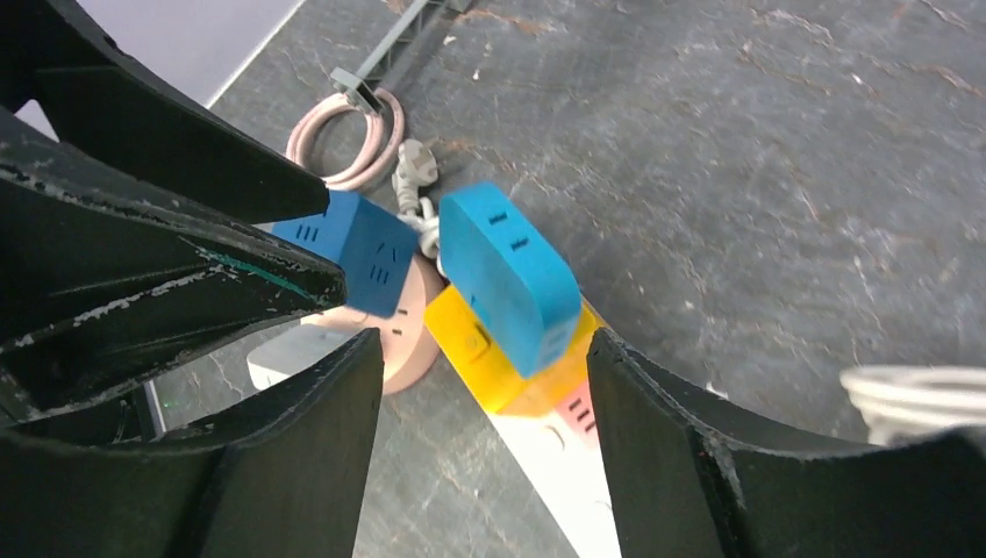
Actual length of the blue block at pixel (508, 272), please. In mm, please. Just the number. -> 67
